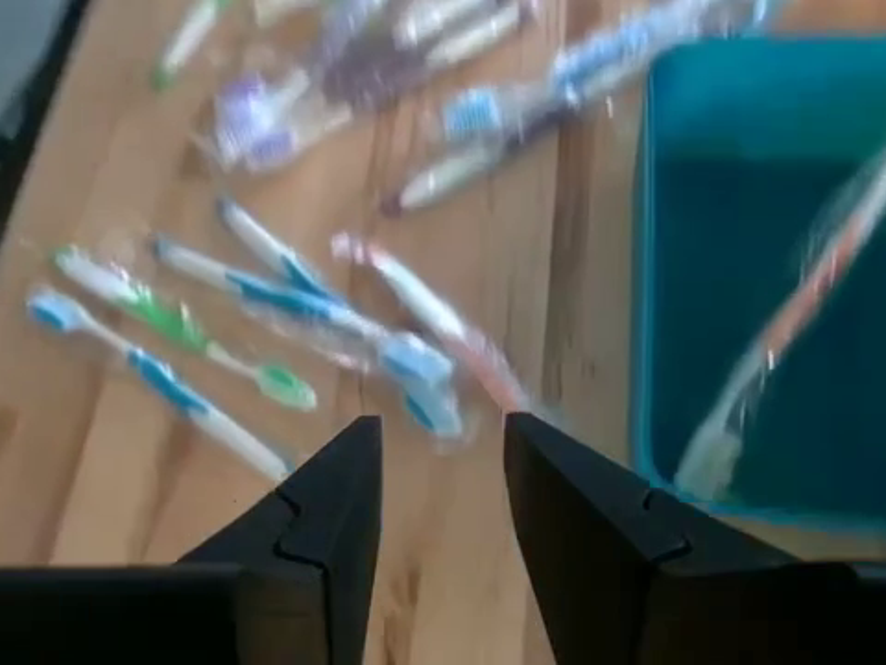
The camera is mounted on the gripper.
In 3D, how far are the fingertips from the small teal bin located at x=776, y=111, in centimetres?

22.6 cm

sideways offset the toothbrush located at x=107, y=283 vs gripper
(in centimetres)

16.2 cm to the left

From the tips of the fingers, how far forward along the approach axis is the toothbrush located at x=107, y=283, in centimetres?

20.5 cm

